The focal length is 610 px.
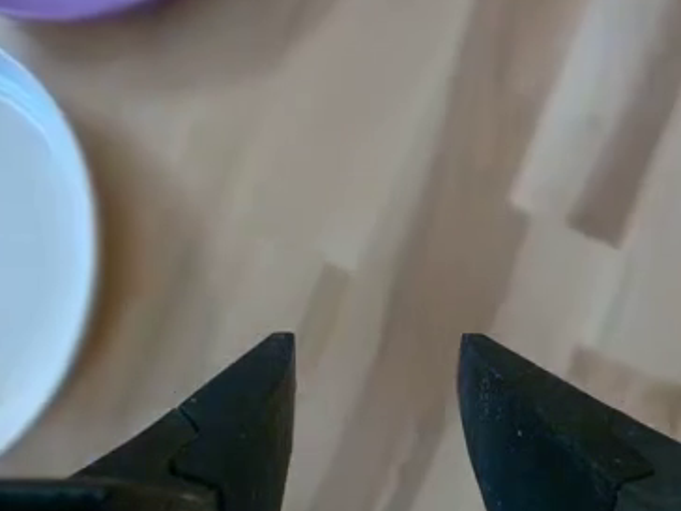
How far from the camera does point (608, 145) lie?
0.761 feet

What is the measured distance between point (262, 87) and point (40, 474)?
19.3 cm

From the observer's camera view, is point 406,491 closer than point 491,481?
No

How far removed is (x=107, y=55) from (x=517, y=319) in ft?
0.688

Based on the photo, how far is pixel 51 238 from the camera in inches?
10.39

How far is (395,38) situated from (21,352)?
20.7 centimetres

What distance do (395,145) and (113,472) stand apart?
202 millimetres

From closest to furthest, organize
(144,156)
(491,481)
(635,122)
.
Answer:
(491,481) → (635,122) → (144,156)

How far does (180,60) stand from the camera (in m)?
0.263

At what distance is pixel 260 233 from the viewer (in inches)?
9.90

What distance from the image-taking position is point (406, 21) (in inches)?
9.78

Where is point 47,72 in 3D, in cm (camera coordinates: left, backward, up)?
(13.4, -27.4, 8.4)

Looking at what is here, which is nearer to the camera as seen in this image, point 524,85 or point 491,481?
point 491,481

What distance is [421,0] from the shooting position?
24.8cm

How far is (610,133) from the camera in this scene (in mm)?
232

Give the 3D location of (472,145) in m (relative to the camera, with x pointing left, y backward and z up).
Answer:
(-0.052, -0.240, 0.044)

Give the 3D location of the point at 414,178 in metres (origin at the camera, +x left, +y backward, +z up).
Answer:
(-0.029, -0.243, 0.031)

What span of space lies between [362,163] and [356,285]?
0.049 m

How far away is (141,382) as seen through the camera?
0.836ft

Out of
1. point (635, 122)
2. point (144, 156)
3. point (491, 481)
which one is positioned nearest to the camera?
point (491, 481)

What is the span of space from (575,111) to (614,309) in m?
0.077

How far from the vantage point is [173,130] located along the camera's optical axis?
0.858 feet

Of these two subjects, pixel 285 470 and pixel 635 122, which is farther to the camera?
pixel 635 122
